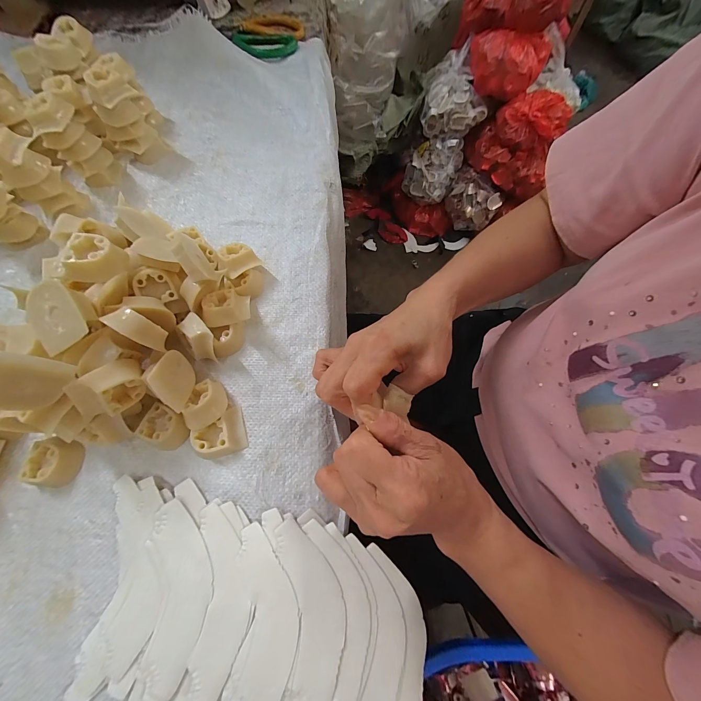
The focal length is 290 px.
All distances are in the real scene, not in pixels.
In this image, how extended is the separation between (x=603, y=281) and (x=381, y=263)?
3.322 ft

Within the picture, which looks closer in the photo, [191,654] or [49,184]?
[191,654]

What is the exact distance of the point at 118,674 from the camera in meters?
0.205

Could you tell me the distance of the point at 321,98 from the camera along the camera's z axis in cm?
39.5

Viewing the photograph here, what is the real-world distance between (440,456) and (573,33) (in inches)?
91.58

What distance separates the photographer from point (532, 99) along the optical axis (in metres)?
0.896

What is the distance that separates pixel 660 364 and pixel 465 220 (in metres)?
1.061

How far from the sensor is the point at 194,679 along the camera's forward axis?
0.200 m

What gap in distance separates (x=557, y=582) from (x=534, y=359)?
6.10 inches

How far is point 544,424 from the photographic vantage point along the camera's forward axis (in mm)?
239

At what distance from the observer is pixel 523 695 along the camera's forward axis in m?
0.340

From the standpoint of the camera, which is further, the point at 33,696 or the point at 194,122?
the point at 194,122

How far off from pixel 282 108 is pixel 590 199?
38.5 cm

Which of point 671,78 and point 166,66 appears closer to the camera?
point 671,78

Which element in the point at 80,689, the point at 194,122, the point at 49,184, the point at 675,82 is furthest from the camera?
the point at 194,122

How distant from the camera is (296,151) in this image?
37.2cm

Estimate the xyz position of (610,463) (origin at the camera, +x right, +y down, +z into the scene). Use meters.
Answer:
(0.161, 0.070, 0.182)

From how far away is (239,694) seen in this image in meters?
0.197

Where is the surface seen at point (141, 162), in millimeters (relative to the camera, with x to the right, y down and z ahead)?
(-265, -238, 373)

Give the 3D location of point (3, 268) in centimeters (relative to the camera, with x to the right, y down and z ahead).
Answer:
(-37.7, -9.0, 32.0)

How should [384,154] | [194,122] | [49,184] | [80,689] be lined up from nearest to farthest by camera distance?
[80,689] → [49,184] → [194,122] → [384,154]

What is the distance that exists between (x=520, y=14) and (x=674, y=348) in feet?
3.846

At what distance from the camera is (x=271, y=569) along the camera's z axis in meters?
0.218
